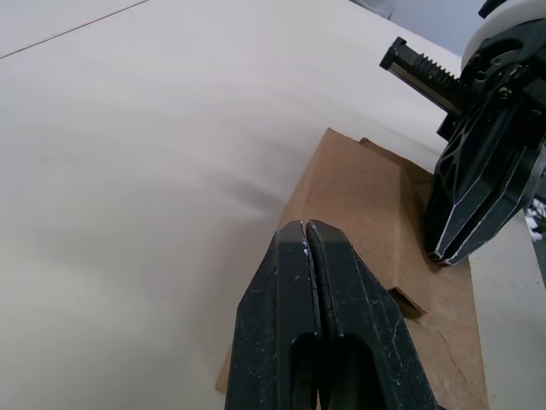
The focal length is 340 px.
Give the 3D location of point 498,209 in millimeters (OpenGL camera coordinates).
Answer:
(76, -2, -112)

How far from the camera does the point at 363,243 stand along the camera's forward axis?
0.343 feet

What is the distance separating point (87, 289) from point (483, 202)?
148 mm

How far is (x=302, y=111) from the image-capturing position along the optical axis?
0.260 metres

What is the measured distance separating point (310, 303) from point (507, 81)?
0.118 metres

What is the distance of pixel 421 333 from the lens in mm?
95

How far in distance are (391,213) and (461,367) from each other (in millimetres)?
49

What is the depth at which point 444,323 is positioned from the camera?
99mm

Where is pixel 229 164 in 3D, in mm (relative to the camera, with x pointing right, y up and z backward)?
(-25, 22, -197)

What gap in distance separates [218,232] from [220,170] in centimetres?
4.4

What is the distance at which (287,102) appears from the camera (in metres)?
0.263

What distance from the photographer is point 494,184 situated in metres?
0.114

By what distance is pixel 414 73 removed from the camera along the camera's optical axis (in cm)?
14.7

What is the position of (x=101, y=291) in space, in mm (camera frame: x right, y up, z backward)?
(-66, -35, -129)

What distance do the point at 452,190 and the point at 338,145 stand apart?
48mm

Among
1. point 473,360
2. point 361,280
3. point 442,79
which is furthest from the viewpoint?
point 442,79

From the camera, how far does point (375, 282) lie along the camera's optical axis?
67mm

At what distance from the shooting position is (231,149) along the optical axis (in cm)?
20.6

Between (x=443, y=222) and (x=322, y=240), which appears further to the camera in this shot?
(x=443, y=222)

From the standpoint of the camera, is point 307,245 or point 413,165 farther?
point 413,165

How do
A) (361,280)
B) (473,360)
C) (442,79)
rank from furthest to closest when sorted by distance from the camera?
(442,79) > (473,360) > (361,280)

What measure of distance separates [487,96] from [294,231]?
0.103 meters

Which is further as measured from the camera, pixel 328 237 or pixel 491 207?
pixel 491 207
